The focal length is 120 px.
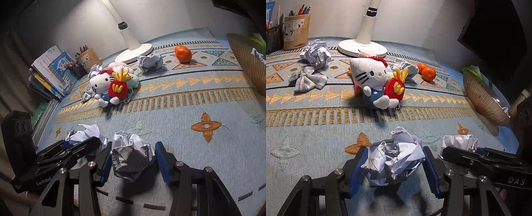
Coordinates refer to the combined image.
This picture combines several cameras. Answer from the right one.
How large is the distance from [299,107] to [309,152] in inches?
2.99

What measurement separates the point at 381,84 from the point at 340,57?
0.191 metres

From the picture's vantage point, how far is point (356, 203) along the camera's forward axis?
0.083 meters

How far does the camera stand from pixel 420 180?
0.124m

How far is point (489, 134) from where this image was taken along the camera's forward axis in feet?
0.889

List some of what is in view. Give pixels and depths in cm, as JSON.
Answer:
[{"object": "patterned cloth", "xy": [297, 124], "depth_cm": 11.3}, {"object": "ribbed brown basket", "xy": [484, 98], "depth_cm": 26.6}, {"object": "checked bow", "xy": [306, 79], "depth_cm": 15.6}, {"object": "white cat plush", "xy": [371, 79], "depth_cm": 15.6}]

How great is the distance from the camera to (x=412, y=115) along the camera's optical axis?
0.203 meters

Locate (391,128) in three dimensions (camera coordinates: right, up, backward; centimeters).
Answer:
(-1.1, -2.9, -16.7)

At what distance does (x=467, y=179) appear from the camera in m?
0.068

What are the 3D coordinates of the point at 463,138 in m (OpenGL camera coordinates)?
(0.080, -0.036, -0.128)

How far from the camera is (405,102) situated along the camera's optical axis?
0.222 m

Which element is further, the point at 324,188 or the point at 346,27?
the point at 346,27

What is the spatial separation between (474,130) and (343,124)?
0.278 metres

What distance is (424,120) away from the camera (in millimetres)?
205

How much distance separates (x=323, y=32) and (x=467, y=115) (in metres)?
0.556

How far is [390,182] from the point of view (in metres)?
0.094

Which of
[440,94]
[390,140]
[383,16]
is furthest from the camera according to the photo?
[383,16]

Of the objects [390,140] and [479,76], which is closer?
[390,140]
